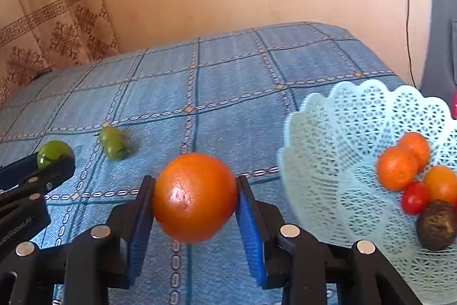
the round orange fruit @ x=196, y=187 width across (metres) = 0.03
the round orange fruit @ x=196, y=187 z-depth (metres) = 0.10
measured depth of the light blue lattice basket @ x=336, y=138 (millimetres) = 213
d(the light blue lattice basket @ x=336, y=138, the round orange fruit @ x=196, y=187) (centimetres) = 17
